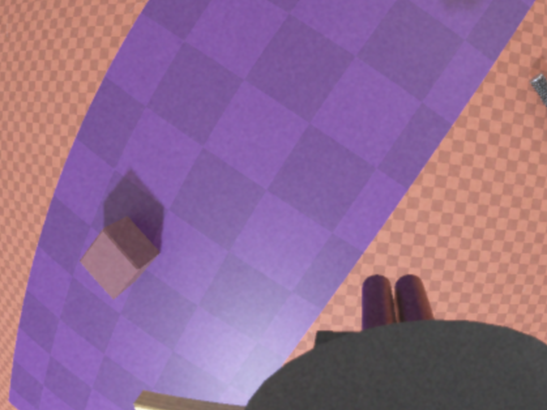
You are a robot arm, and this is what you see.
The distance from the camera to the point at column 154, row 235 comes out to 28.2 cm.
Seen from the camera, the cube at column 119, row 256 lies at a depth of 25.0 cm.
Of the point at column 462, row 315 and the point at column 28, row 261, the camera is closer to the point at column 462, row 315.
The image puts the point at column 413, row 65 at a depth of 22.8 cm.
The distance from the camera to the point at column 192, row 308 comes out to 29.0 cm.
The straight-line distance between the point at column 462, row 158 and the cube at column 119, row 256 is 23.3 cm.
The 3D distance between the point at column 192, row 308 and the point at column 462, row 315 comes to 19.8 cm.
